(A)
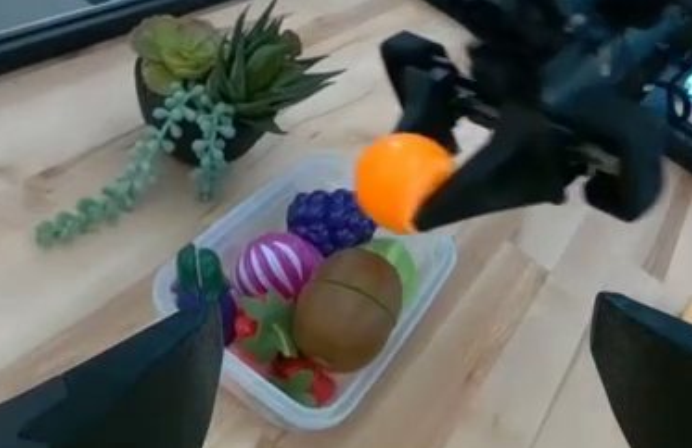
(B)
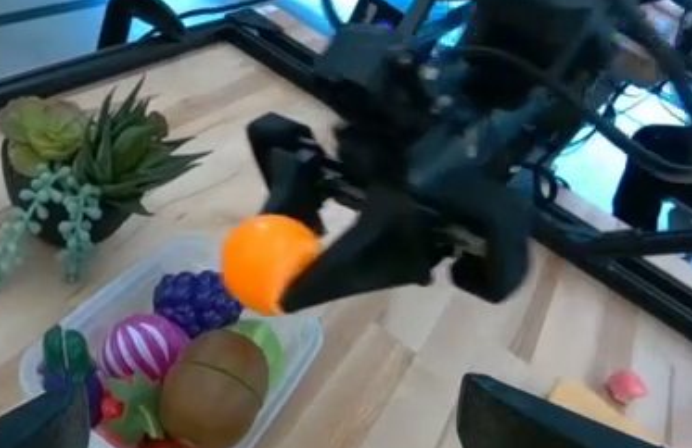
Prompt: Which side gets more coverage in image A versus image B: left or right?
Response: left

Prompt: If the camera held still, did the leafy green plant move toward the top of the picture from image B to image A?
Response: yes

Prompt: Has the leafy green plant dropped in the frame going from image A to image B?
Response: yes

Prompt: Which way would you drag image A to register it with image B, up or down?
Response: down

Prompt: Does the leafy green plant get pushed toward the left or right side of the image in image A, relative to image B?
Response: right

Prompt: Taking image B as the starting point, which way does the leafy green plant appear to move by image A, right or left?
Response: right

